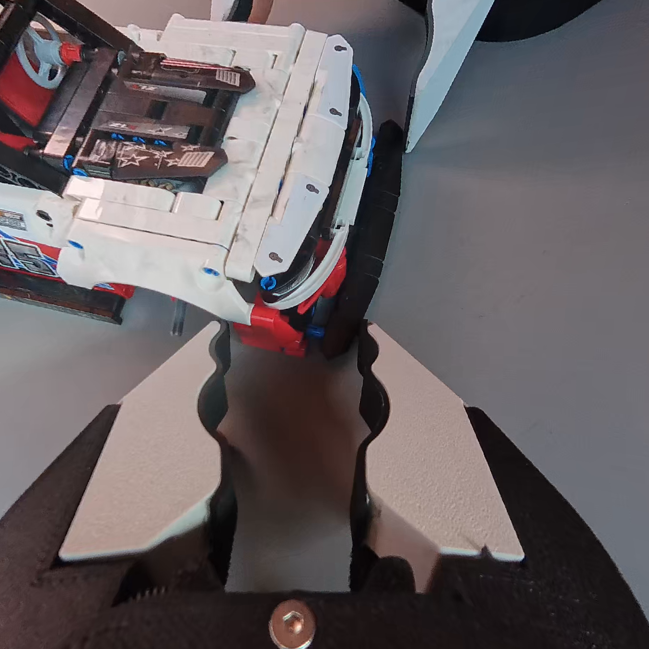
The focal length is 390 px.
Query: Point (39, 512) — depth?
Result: 0.061 metres.
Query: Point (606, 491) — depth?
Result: 0.135 metres.
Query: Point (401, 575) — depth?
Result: 0.056 metres.
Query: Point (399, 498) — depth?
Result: 0.069 metres.
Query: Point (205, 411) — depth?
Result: 0.093 metres.
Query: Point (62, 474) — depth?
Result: 0.068 metres.
